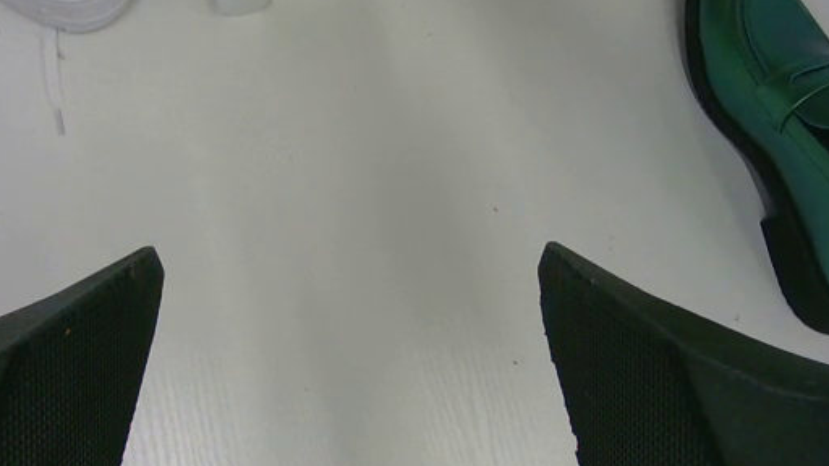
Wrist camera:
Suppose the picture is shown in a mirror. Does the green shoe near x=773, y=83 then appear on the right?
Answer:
No.
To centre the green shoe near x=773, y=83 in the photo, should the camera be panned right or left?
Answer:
Right.
